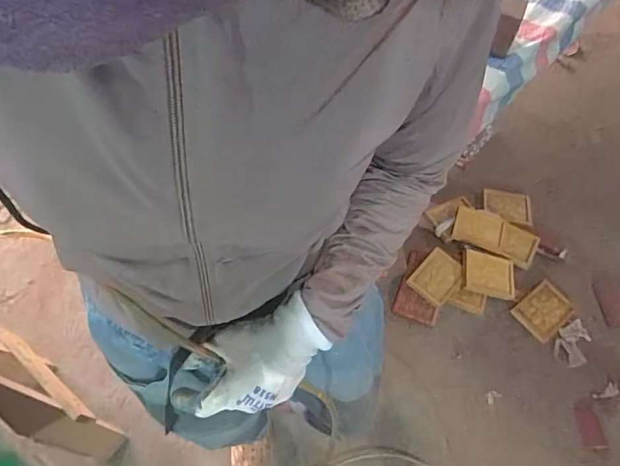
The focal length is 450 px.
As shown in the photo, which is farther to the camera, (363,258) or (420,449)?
(420,449)

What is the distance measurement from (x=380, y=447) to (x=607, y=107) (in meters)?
1.694

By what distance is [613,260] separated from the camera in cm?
162.4

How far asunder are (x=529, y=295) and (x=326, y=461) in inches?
33.27

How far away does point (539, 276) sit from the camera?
149.6 cm

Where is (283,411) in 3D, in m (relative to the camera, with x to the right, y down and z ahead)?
(-0.075, 0.499, 1.251)

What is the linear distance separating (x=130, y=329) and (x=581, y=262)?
5.476ft

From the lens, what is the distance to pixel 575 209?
1823mm

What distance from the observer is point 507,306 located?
1.461 meters

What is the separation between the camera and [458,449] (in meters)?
1.217

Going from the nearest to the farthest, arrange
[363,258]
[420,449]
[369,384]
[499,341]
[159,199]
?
[159,199], [363,258], [369,384], [420,449], [499,341]

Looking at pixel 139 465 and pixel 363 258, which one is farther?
pixel 139 465

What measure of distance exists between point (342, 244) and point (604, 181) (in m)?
1.821

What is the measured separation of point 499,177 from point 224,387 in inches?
76.71

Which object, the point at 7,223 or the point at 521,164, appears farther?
the point at 521,164

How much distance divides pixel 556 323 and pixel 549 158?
2.848 ft

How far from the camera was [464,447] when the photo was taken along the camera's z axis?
4.009ft

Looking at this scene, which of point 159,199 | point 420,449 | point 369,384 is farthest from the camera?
point 420,449

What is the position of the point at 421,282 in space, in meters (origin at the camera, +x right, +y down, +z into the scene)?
(0.358, 0.157, 1.434)

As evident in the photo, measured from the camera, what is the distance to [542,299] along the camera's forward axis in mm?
1436

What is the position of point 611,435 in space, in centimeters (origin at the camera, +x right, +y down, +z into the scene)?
(85.4, 57.5, 125.9)

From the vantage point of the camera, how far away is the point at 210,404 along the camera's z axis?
0.410 m

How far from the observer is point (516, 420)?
50.42 inches
